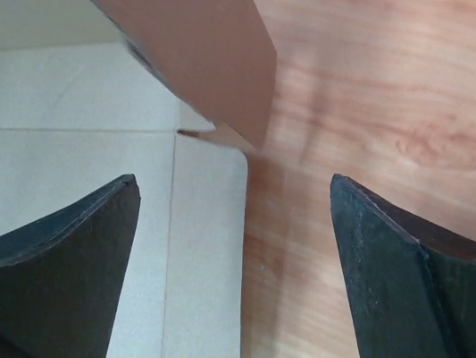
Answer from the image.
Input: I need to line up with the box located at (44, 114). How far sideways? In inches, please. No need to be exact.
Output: 6 in left
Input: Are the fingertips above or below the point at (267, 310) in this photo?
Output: above
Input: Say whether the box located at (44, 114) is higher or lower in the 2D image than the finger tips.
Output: higher
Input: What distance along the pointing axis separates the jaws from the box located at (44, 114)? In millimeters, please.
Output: about 121 mm
